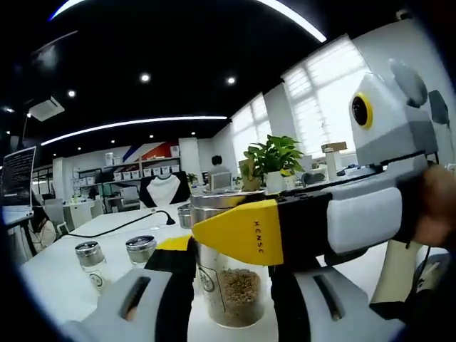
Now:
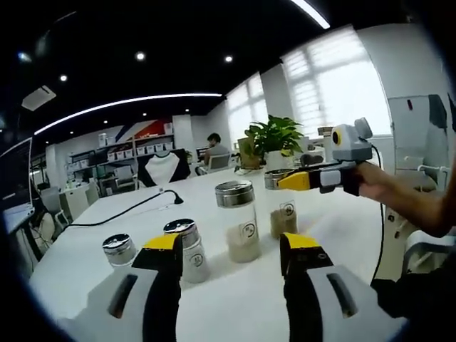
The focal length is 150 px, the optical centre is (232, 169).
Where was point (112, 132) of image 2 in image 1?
[119, 152]
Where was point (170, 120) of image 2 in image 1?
[177, 143]
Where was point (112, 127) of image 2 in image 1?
[119, 146]
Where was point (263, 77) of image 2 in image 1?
[266, 97]
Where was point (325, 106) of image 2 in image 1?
[327, 123]
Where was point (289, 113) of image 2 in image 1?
[292, 134]
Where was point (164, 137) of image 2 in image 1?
[171, 159]
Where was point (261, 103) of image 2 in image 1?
[265, 125]
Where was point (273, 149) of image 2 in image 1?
[272, 169]
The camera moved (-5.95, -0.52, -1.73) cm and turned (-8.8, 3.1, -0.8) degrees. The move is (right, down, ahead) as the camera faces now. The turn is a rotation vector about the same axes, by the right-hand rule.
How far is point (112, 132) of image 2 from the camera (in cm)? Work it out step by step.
Match in image 1: (119, 152)
Lens distortion: too large to triangulate
Depth ≈ 382.3 cm
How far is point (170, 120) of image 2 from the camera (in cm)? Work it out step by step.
Match in image 1: (177, 143)
Lens distortion: too large to triangulate
Depth ≈ 484.3 cm
